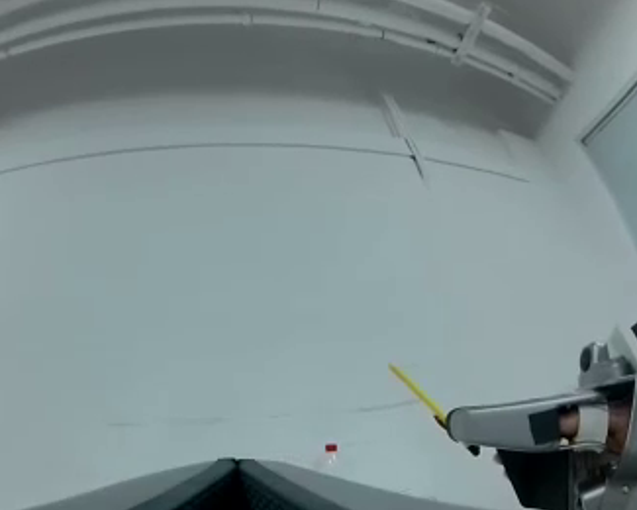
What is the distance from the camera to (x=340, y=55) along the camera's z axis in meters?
1.961

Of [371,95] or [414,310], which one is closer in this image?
[414,310]

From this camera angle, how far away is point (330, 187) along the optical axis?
1233 millimetres

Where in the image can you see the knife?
[418, 393]

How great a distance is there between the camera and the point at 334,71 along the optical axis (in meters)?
1.797

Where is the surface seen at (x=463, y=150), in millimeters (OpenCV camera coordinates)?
(839, -612, 1727)

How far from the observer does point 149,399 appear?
64.6 centimetres

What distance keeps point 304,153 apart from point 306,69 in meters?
0.803

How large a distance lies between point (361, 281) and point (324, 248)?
17.2cm

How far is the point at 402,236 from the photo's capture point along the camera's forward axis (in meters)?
1.211

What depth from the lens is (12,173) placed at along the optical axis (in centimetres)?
87.4

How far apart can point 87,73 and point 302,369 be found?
1.993 meters

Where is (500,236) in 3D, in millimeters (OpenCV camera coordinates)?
(882, -116, 1431)

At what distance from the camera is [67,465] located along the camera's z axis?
468mm

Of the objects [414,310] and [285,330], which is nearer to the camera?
[285,330]

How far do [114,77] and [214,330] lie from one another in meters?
1.582

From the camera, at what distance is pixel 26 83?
1.213 meters

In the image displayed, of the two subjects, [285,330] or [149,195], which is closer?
[285,330]
